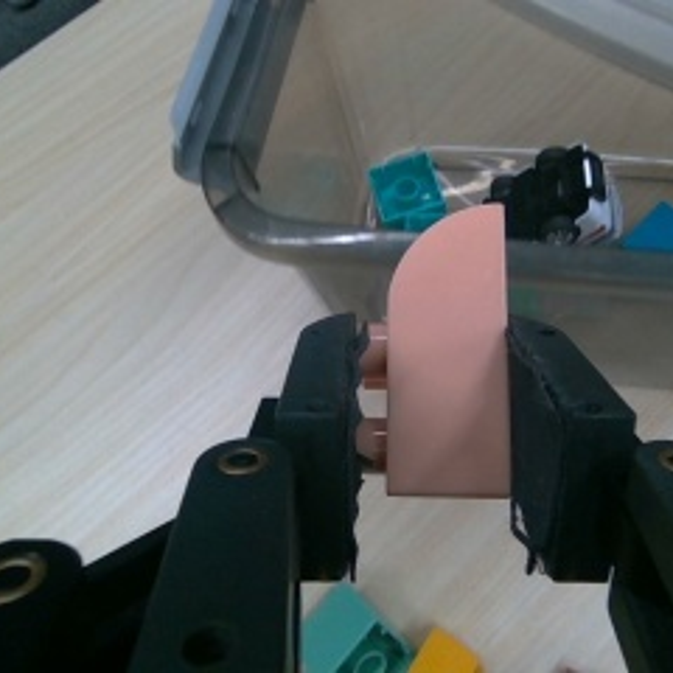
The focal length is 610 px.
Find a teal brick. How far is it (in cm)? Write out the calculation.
Position in the image: (405, 183)
Endpoints: (374, 202), (442, 185)
Span in pixels = sqrt((442 - 374)^2 + (202 - 185)^2) = 70 px
Actual span: about 3.5 cm
Distance = focal length * actual span / span in pixels = 610 * 3.5 / 70 = 30.5 cm
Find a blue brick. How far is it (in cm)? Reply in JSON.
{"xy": [665, 228], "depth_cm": 26.4}
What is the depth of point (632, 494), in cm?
7.2
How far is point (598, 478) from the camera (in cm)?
7.6
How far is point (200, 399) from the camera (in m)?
0.297
